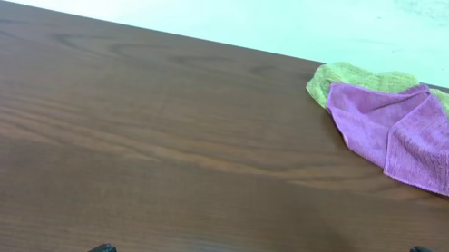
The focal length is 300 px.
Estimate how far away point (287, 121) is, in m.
0.417
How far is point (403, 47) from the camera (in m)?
0.582
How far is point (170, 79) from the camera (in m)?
0.446
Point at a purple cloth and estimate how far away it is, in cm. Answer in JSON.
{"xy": [393, 125], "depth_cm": 39.0}
